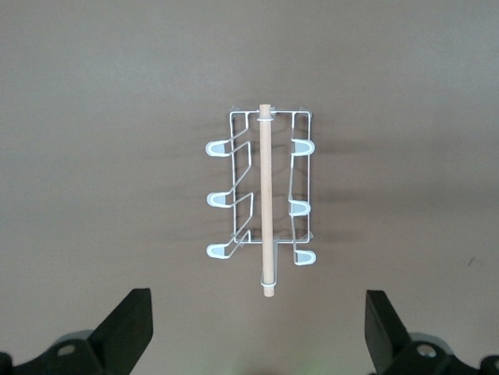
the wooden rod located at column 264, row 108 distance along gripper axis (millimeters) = 276
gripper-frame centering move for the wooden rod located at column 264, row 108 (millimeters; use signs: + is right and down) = -10, -118
